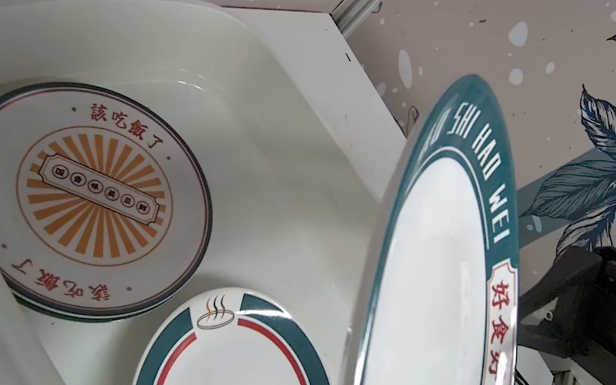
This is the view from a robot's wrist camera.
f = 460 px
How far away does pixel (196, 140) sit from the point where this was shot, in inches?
about 18.9in
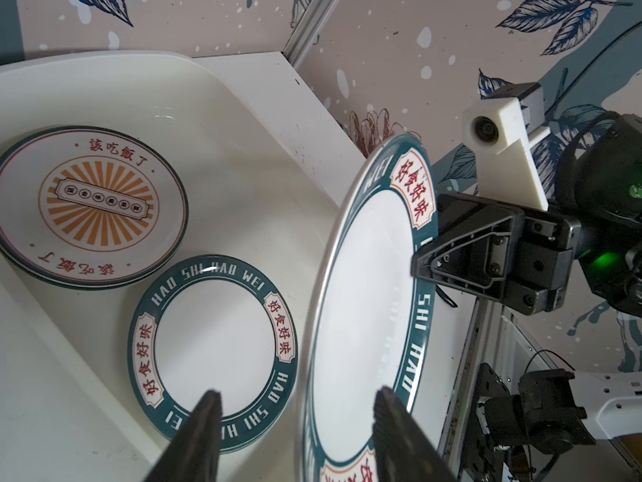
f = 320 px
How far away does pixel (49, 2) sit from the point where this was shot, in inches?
about 13.4in
